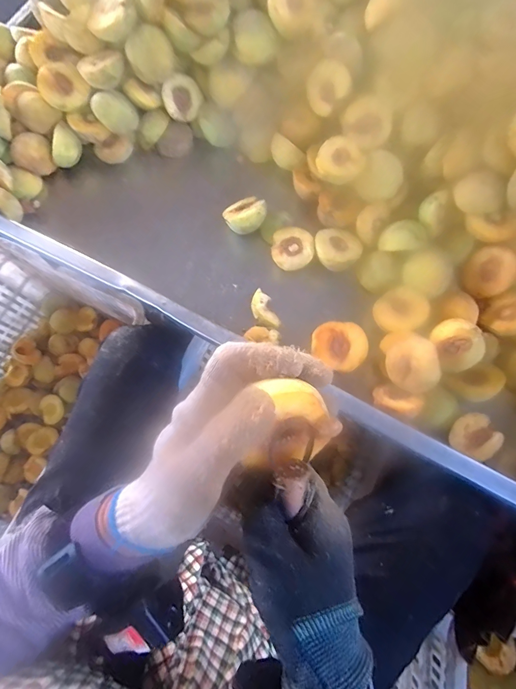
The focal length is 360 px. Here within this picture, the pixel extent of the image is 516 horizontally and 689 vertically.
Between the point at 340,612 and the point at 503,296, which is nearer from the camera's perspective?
the point at 340,612

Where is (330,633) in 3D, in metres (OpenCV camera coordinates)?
(0.038, 0.152, 0.190)

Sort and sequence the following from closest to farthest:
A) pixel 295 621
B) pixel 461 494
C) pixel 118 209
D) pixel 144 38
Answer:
pixel 295 621
pixel 461 494
pixel 144 38
pixel 118 209

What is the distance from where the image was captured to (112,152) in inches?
22.08

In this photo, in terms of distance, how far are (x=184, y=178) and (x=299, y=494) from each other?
53.8 cm

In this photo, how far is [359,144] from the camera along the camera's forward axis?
0.471m

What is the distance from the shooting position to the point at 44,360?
82.3 centimetres

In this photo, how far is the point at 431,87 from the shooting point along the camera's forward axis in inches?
17.62

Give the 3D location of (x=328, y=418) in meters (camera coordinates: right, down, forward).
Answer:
(0.042, 0.044, 0.213)

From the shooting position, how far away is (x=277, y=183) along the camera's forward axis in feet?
1.830

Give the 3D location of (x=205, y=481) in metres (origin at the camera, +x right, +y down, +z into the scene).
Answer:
(-0.027, 0.070, 0.183)

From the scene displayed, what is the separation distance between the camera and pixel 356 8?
469 millimetres

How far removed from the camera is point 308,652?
18.6 cm

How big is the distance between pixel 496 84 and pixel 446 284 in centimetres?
23.2

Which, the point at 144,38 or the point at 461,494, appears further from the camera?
the point at 144,38

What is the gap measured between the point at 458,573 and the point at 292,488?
274 mm

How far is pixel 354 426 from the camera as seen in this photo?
0.700 metres

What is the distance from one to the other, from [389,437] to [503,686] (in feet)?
1.548

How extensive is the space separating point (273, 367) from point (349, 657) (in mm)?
158

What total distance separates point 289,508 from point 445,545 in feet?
0.834

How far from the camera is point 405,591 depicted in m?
0.372

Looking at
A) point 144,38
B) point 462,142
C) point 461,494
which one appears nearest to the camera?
point 461,494

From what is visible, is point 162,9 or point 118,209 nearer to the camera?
point 162,9
